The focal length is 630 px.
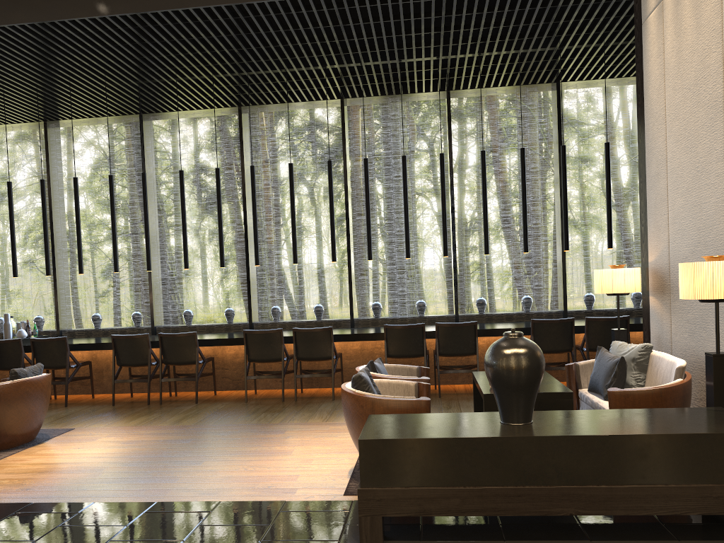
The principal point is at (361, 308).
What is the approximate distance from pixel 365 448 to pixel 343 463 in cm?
151

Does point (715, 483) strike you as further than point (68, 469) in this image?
No

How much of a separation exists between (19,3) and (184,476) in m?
4.86

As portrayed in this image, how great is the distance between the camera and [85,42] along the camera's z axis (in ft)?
21.4

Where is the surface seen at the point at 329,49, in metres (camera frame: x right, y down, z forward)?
(-0.40, -3.16, 7.63)

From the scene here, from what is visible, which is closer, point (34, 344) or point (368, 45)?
point (368, 45)

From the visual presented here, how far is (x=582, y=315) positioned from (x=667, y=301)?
381 cm

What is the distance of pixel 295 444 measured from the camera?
16.8 feet

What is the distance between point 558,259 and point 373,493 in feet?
22.0

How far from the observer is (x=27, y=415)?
5395mm

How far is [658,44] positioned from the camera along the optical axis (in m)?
4.97

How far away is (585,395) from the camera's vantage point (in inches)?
193

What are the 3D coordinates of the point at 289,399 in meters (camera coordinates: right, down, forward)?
(-0.84, 1.04, 7.22)

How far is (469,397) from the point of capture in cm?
682

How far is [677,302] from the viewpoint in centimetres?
480

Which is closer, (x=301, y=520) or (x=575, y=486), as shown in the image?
(x=575, y=486)

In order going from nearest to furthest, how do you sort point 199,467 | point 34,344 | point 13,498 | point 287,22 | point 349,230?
point 13,498 → point 199,467 → point 287,22 → point 34,344 → point 349,230

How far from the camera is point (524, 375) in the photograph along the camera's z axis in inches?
123

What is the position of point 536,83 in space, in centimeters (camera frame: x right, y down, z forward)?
(239, -309, 858)

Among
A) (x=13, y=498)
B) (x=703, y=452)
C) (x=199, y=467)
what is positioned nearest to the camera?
(x=703, y=452)

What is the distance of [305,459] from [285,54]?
4985mm

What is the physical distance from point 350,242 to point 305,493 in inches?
217

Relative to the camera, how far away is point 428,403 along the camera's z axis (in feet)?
12.8
